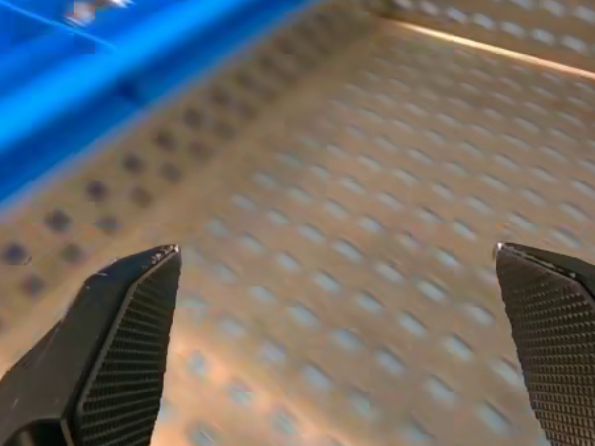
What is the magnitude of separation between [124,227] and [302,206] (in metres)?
0.07

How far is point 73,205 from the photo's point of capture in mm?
193

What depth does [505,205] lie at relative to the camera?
20.9 cm

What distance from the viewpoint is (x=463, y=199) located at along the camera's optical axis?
211 mm

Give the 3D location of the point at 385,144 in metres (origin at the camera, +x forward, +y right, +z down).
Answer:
(0.234, 0.040, -0.035)

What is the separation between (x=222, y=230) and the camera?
0.20 m

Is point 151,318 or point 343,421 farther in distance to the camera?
point 343,421

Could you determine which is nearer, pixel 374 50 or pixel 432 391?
pixel 432 391

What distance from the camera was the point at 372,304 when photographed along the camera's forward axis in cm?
17.9

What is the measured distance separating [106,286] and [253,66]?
0.637 feet

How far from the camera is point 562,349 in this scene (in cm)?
8.2

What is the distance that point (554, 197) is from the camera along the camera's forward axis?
211 millimetres

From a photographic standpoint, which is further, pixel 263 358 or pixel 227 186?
pixel 227 186

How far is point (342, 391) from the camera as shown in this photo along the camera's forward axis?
0.16 meters

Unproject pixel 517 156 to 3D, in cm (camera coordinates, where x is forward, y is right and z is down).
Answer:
(22.7, 9.6, -2.9)

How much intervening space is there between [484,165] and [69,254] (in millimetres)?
171

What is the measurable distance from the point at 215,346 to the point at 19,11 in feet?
0.64

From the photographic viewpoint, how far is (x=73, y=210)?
0.632 ft

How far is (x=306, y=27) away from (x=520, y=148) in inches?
4.84

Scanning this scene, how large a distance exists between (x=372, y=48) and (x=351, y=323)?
17.2cm

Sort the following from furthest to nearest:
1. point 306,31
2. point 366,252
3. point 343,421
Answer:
point 306,31, point 366,252, point 343,421

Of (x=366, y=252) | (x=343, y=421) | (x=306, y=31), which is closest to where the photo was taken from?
(x=343, y=421)

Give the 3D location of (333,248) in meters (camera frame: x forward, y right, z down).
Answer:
(0.196, 0.013, 0.009)
